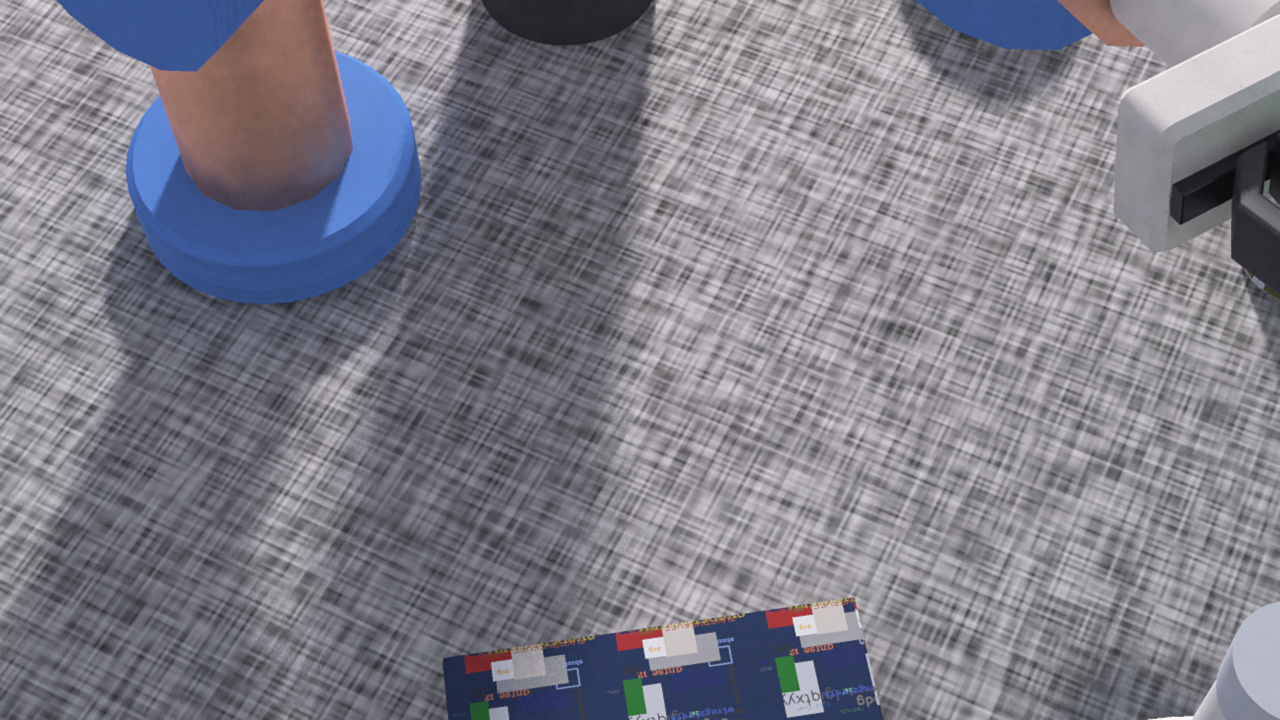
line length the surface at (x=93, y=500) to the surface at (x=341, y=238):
149mm
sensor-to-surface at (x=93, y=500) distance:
813mm
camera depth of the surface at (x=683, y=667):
735mm
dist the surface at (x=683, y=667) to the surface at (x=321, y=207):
262mm
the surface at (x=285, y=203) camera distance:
849mm
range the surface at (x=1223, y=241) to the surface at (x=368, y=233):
372mm
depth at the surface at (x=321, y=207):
850mm
